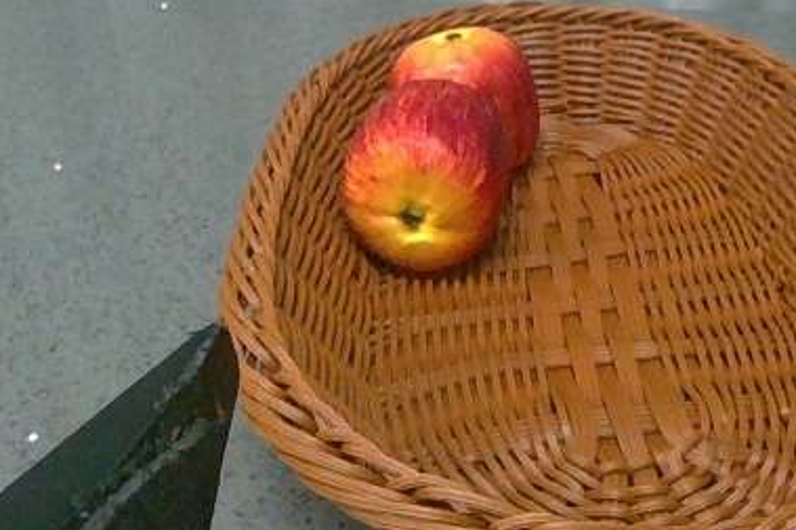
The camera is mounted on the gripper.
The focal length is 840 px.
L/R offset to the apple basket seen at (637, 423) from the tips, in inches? Right by 1.4in.
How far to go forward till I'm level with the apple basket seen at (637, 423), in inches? 4.5in.
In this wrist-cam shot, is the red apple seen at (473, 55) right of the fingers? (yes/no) No.
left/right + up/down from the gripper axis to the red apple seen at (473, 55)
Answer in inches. Left by 0.8in / down by 3.0in.
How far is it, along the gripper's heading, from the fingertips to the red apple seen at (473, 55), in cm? 26.7cm.
